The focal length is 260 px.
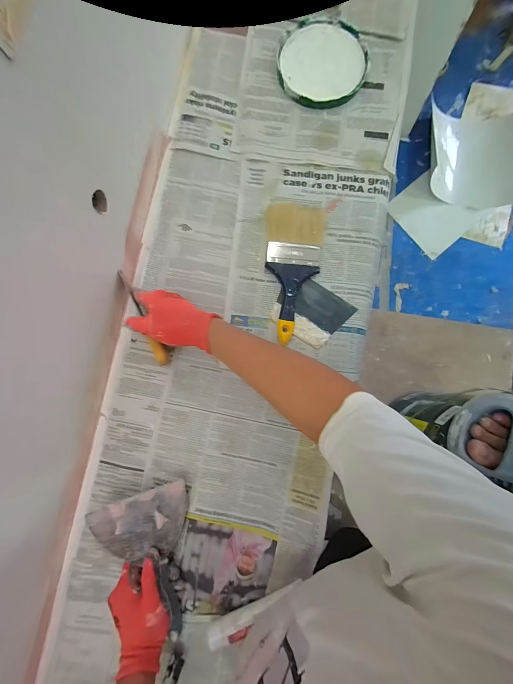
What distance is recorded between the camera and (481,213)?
1467 mm

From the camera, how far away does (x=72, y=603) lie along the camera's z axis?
44.8 centimetres

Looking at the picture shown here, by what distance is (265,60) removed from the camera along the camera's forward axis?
507 mm

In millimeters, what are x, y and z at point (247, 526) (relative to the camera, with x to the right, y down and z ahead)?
(-15, 309, 441)

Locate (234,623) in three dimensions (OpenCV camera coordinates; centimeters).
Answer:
(-3.5, 44.6, 41.6)

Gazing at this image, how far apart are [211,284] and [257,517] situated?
1.356 feet

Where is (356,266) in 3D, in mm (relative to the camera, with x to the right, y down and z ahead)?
(185, -139, 487)

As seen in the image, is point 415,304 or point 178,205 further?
point 415,304

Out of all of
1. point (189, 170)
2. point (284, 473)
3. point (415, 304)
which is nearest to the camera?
point (284, 473)

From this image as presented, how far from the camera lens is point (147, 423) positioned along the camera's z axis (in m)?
0.465

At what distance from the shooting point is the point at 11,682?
38.1 cm

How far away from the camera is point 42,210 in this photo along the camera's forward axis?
357 millimetres

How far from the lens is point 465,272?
139.0 centimetres

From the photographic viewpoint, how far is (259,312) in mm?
479

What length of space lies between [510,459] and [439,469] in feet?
0.804

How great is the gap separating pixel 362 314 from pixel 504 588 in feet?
1.312

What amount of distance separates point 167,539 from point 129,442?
0.548ft

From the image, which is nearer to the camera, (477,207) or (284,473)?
(284,473)

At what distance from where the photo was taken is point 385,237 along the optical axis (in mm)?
1408

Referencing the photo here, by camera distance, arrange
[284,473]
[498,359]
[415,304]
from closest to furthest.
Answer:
[284,473] < [498,359] < [415,304]

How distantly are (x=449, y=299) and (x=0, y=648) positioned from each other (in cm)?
183.6

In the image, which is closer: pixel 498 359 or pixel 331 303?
pixel 331 303

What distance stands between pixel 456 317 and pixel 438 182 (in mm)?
709
